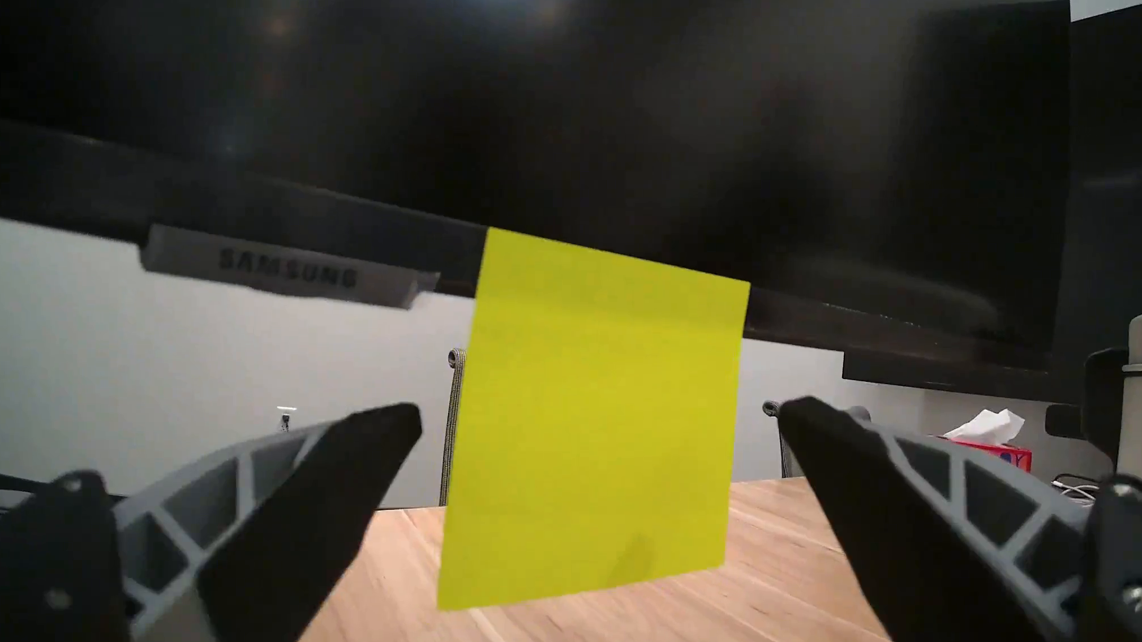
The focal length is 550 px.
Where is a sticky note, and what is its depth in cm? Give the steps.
Position in the image: (599, 385)
Edge pixels: (578, 591), (615, 255)
Size in pixels = sqrt((615 - 578)^2 + (591 - 255)^2) = 338 px
True size ≈ 7.5 cm
Distance = focal length * true size / size in pixels = 550 * 7.5 / 338 = 12.2 cm
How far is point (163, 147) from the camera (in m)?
0.077
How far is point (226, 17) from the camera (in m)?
0.080
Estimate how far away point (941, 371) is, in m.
1.383
